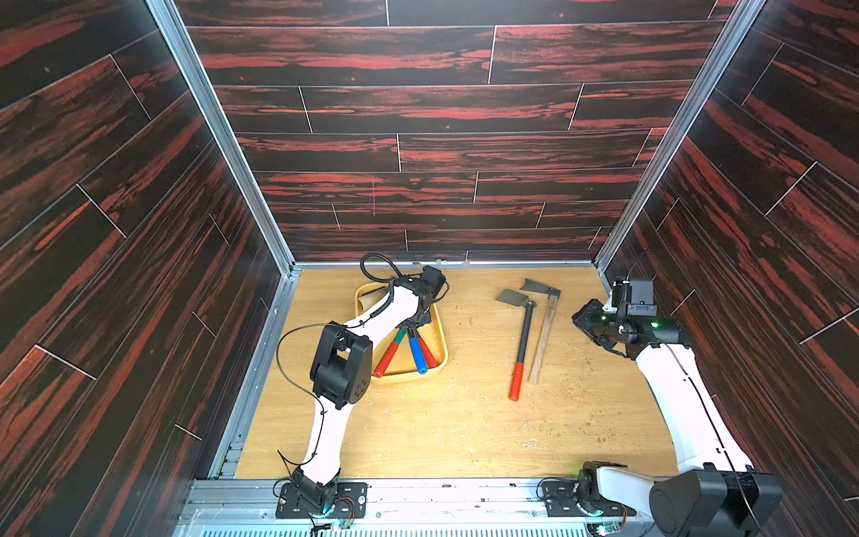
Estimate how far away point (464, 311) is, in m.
1.103
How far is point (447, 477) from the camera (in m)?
0.787
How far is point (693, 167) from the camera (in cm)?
83.0
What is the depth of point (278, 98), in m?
0.805
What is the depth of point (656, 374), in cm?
49.5
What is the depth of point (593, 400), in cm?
90.6
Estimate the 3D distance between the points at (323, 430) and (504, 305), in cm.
71.7
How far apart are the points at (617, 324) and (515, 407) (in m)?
0.413
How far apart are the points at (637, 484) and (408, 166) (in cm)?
89.0
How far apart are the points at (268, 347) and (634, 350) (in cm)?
98.6
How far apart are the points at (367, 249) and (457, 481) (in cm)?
81.1
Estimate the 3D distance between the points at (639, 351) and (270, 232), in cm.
108.9
